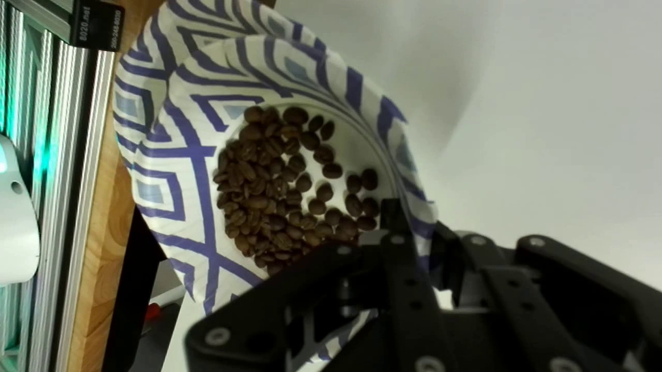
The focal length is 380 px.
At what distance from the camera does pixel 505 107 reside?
0.582ft

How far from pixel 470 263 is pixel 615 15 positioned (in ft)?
0.408

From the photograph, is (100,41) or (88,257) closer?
(100,41)

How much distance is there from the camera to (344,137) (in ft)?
0.626

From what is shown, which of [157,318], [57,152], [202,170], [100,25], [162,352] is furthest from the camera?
[162,352]

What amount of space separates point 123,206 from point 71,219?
4.8 centimetres

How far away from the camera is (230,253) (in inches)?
8.70

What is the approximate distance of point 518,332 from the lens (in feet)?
0.259

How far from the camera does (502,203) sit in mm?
184

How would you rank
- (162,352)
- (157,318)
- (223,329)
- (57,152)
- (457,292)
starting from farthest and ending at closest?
(162,352) → (157,318) → (57,152) → (457,292) → (223,329)

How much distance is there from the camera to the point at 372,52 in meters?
0.205

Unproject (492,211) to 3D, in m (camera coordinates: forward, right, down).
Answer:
(0.187, 0.078, 0.012)

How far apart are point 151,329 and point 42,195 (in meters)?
0.427

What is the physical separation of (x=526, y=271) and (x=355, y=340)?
0.199ft

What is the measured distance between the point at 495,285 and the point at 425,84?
124 mm

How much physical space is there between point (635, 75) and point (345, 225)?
0.460 ft

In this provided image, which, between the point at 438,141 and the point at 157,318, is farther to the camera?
the point at 157,318

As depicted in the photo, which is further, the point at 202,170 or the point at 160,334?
the point at 160,334

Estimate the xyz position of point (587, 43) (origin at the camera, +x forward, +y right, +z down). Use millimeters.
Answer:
(158, 106, -60)

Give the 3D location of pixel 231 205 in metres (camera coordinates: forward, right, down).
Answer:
(0.216, -0.058, 0.010)

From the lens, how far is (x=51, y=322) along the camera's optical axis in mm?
427

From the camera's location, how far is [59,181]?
1.161 ft

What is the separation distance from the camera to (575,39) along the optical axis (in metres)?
0.160
